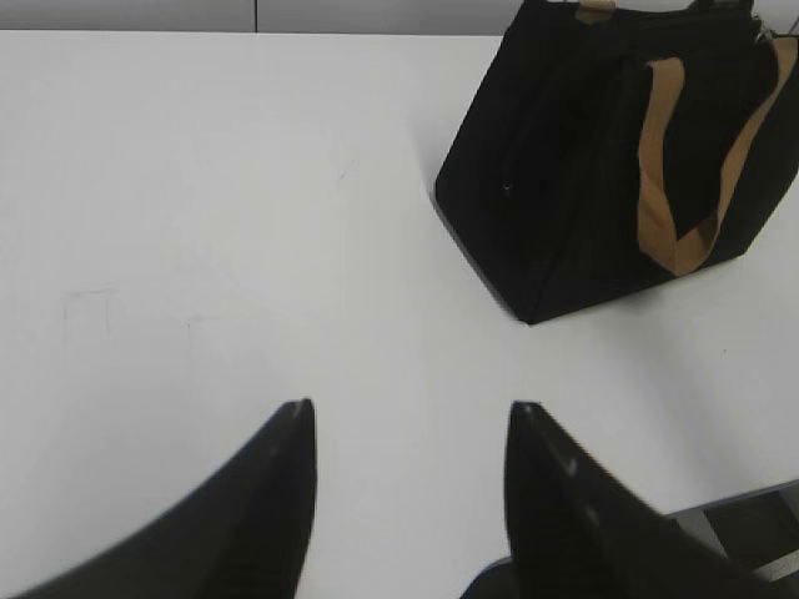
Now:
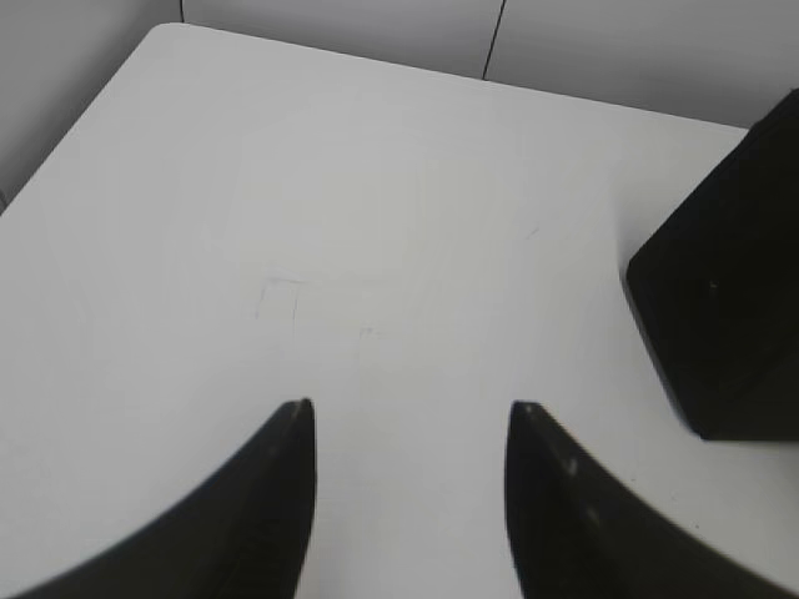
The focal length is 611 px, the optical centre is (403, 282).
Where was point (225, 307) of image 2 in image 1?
[25, 339]
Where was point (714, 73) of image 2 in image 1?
out of view
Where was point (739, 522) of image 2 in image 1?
[574, 386]
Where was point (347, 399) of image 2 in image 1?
[193, 394]
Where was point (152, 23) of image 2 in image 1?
out of view
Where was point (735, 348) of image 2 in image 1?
[536, 238]
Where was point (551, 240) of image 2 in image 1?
[358, 180]
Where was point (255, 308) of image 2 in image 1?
[61, 331]
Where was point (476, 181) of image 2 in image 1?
[270, 138]
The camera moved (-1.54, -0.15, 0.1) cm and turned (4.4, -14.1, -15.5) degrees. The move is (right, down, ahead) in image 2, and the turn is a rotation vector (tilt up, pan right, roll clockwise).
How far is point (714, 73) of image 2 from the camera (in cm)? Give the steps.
In image 1: out of view, so can't triangulate
Depth by eye ≈ 68.7 cm
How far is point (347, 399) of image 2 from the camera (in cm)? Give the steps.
In image 1: (193, 394)
Lens distortion: small
Corrected for the turn = (193, 394) rotated by (-4.4, 14.1, 15.5) degrees = (321, 397)
Parallax in x = 321 - 347 = -26 px
Pixels from centre = 321 - 403 = -82 px
Depth = (focal length × move right - pixels from centre × move ahead) / parallax = (611 × (-1.54) - (-82) × 0.1) / (-26) = (-940.94 - (-8.2)) / (-26) = -932.74 / (-26) = 35.9 cm
